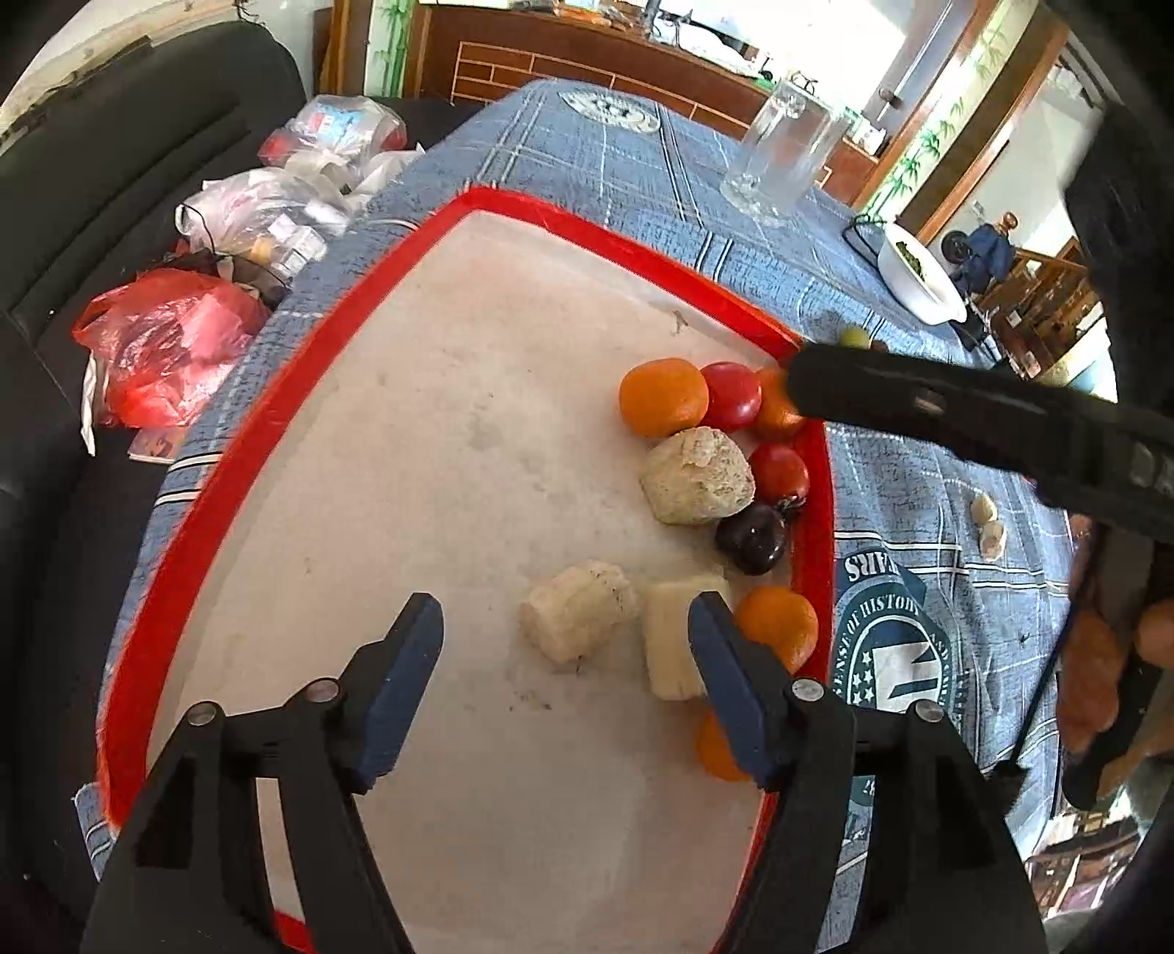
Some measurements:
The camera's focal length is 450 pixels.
1. Which is nearer to the camera, would you say: the white bowl @ (931, 299) or the orange @ (662, 395)?
orange
2. How much is the width of the banana chunk @ (572, 614) (centimetres)? Round it. Just the number.
3
3. How far off is the banana chunk @ (572, 614) from whoever took this picture (centimetres)? Round it. Just the number.
12
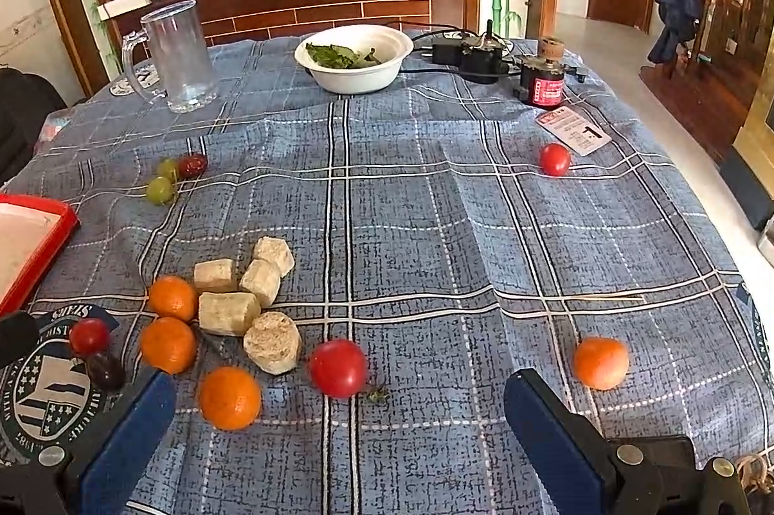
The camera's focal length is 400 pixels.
4. How much is the width of the red tomato @ (335, 361) (centimetres)? Round it. Just the number.
3
5. How far off is the orange fruit @ (229, 399) from whoever took this picture (centimetres)? Round it. Just the number.
19
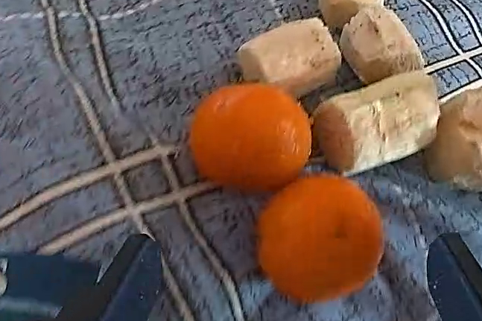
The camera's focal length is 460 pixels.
6. How much is the width of the orange @ (322, 227) (centimetres)? Round it. Just the number.
3
7. How far off is the orange @ (322, 227) from whoever took this picture (centimetres)? Round it. Just the number.
12
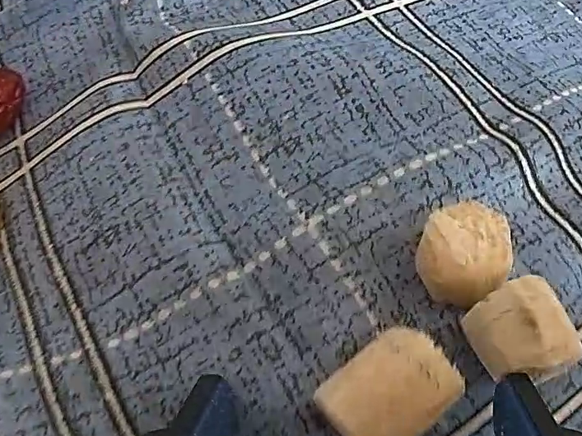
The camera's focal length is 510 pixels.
8. How far off is the pale beige chunk @ (463, 255) from whoever took this picture (centimetres)? Round it. Just the number.
12
